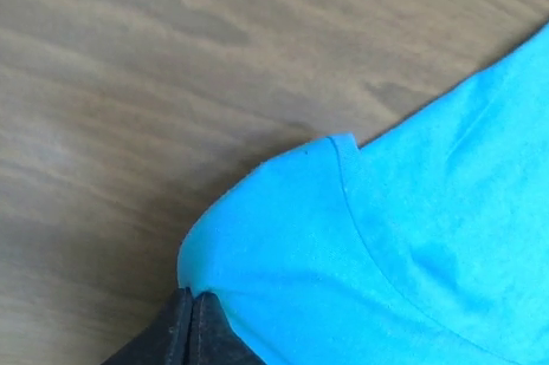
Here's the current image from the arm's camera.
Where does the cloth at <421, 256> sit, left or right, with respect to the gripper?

right

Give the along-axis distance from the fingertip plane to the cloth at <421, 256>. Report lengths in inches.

1.5

